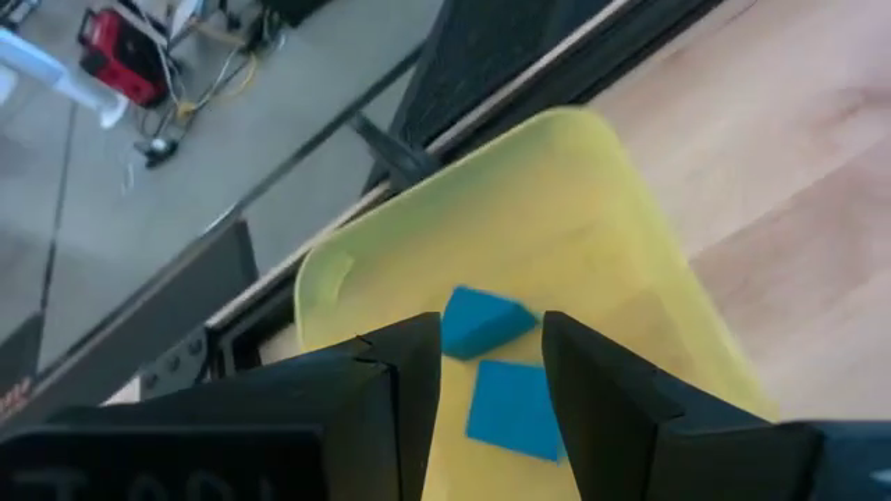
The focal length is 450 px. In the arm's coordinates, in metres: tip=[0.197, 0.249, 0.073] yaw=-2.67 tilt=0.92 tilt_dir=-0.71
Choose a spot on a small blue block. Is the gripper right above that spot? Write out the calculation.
Small blue block: at (511, 422)
Where the gripper would land: (574, 393)
Gap right in the image ≈ -0.019 m
Gap up in the image ≈ -0.011 m
Image right, in the arm's axes = (cos(yaw), sin(yaw)) = (cos(-2.67), sin(-2.67)) = (-0.891, -0.454)
Image up, in the arm's axes = (-sin(yaw), cos(yaw)) = (0.454, -0.891)
Move = gap right × image right + gap up × image up = -0.019 × (-0.891, -0.454) + (-0.011) × (0.454, -0.891) = (0.012, 0.018) m
New position = tip + move = (0.197, 0.249) + (0.012, 0.018) = (0.209, 0.267) m
Distance to move = √(0.012² + 0.018²) = 0.022 m
Lined up (within 0.02 m)? 0.022 ≥ 0.02, so no
